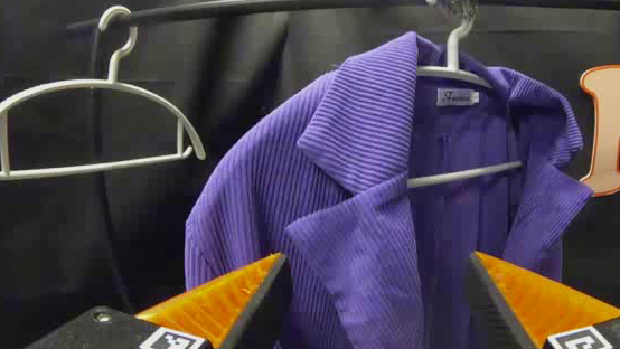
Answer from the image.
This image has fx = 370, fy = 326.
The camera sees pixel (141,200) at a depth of 55 centimetres.
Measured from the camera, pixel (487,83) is 27 centimetres away.
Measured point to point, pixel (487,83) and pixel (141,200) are 53 centimetres apart.
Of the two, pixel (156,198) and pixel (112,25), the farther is pixel (156,198).
